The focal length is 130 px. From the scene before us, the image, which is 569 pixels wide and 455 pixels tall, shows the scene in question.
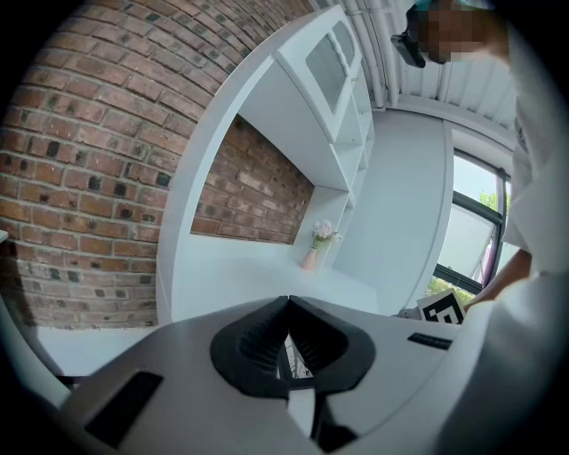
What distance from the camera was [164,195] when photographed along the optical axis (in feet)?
1.078

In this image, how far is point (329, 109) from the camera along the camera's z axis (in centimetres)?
29.3

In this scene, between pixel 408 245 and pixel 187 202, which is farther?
pixel 408 245

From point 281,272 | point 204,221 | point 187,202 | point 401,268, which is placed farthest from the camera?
point 401,268

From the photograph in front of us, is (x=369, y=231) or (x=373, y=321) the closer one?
(x=373, y=321)

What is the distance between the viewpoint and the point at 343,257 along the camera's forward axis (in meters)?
1.128

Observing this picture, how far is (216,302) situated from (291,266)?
49.0 centimetres

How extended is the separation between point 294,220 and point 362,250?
0.651 m

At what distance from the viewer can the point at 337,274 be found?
880 mm

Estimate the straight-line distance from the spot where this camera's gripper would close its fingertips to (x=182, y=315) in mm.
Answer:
242

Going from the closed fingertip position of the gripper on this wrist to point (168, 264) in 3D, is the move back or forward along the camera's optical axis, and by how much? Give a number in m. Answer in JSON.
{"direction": "forward", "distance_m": 0.080}

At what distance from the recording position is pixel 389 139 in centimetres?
104.6

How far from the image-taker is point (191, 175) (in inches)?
6.65

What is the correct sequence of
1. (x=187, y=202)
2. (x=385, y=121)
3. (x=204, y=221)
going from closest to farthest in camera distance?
(x=187, y=202) → (x=204, y=221) → (x=385, y=121)

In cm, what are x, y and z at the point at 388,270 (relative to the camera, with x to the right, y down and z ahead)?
(84.3, 35.1, 94.7)

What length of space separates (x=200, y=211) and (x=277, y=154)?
0.452m

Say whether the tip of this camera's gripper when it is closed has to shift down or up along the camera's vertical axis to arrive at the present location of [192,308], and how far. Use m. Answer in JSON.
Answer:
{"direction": "down", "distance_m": 0.107}

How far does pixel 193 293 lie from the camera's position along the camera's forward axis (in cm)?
25.2

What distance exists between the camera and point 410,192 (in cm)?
93.5

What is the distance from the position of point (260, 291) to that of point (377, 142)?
5.418 feet

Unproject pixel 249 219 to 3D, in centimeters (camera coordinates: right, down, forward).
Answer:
(-18.9, -4.3, 63.9)

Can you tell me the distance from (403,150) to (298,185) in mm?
1191

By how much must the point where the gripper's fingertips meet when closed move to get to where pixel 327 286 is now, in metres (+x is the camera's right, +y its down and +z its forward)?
(0.182, 0.225, 0.495)

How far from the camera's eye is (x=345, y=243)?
1.140 metres

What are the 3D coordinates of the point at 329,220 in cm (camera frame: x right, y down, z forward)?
(24.0, -4.7, 76.4)

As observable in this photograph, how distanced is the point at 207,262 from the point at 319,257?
0.573 m

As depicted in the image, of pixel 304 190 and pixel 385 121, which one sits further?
pixel 385 121
